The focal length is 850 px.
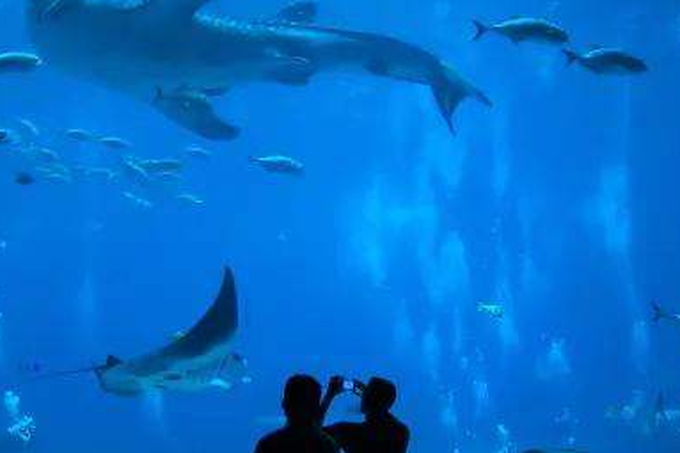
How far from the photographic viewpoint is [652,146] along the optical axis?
48.7 m

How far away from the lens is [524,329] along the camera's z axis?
65230 millimetres

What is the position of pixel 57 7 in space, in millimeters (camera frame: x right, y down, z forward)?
(-3029, -2333, 8996)

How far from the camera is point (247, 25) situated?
8.61m

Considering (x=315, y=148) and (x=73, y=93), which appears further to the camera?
(x=315, y=148)

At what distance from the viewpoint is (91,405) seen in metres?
53.8

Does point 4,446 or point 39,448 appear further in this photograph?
point 39,448

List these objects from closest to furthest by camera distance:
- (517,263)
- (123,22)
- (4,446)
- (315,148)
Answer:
(123,22) → (4,446) → (315,148) → (517,263)

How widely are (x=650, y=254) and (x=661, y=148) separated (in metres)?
16.3

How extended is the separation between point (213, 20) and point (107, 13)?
123cm

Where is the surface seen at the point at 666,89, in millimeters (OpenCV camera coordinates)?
(13720, -5682, 40500)

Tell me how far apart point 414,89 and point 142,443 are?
24.6 meters

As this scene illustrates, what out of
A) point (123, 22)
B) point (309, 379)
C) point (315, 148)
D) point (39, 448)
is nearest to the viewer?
point (309, 379)

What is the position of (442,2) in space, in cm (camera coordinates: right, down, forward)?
(328, -750, 3093)

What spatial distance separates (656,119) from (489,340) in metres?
26.7

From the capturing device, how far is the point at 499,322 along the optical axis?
2424 inches

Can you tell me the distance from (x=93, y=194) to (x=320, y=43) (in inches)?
2335

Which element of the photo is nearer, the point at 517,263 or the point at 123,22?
the point at 123,22

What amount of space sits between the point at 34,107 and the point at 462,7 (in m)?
20.3

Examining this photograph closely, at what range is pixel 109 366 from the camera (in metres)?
6.21

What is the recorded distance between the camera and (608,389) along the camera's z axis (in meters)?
48.2

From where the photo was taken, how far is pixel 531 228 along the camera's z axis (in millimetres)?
59866

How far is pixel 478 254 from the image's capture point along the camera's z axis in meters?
65.9
